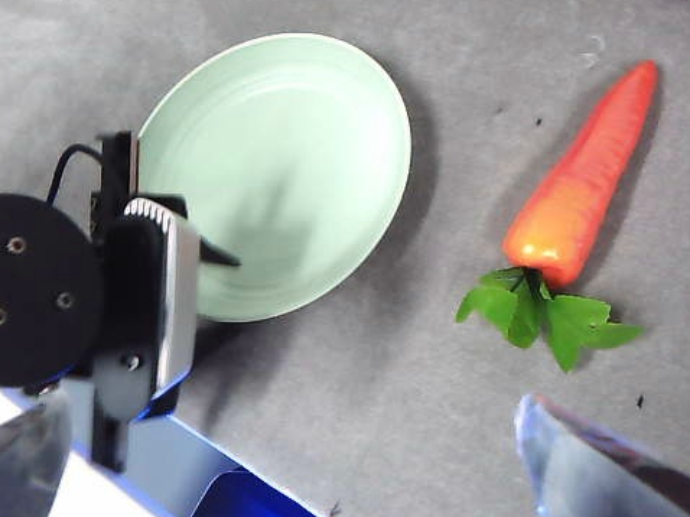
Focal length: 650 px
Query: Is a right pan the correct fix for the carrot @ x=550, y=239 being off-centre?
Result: yes
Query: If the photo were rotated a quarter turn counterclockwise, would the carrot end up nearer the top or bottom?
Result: top
